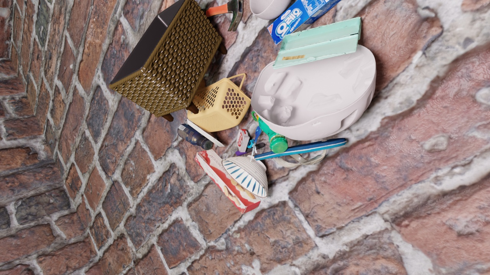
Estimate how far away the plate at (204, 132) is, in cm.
117.3
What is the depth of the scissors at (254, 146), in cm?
104.8
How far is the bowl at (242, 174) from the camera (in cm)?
107.9
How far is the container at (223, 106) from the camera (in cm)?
110.2
